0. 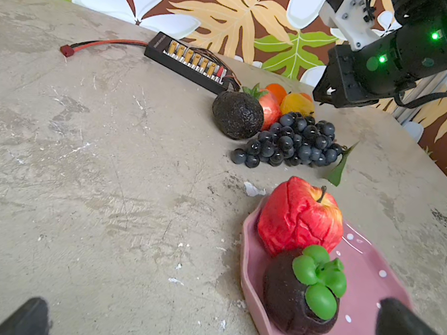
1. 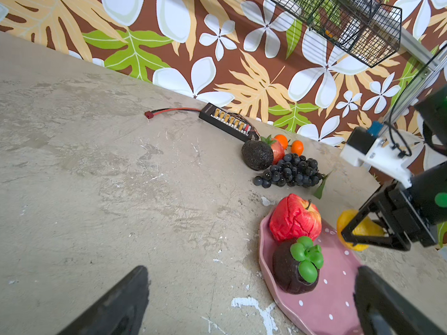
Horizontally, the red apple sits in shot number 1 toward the right.
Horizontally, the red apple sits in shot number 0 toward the right.
